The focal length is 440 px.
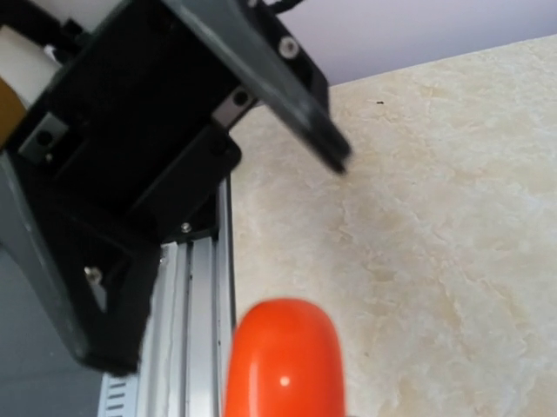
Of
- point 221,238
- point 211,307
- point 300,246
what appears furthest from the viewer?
point 221,238

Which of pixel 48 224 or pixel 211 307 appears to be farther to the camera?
pixel 211 307

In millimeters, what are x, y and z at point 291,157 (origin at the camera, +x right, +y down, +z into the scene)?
(23, -66, 570)

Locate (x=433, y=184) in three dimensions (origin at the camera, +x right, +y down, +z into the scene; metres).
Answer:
(0.173, -0.026, 0.466)

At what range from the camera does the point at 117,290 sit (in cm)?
11.4

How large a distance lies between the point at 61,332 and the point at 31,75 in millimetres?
100

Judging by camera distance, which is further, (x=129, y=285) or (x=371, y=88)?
(x=371, y=88)

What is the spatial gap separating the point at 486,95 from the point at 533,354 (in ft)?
1.268

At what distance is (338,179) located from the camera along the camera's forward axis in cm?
51.3

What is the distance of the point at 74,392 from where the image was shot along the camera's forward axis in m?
0.381

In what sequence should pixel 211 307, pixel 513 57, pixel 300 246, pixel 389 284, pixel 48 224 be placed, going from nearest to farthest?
pixel 48 224 → pixel 389 284 → pixel 211 307 → pixel 300 246 → pixel 513 57

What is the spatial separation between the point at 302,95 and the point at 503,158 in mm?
462

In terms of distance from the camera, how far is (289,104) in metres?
0.082

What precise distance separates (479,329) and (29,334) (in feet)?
1.499

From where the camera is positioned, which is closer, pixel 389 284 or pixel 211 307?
pixel 389 284

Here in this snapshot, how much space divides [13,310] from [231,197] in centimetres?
30.2

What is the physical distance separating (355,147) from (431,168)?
0.105 m

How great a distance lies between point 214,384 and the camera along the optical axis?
0.358 metres

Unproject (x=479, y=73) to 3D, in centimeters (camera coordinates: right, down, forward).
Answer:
(30.7, -20.2, 61.1)

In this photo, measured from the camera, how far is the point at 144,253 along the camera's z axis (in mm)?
145

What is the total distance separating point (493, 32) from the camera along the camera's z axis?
2.300ft

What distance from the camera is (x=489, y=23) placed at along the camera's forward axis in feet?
2.263

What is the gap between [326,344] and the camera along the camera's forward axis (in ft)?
0.273
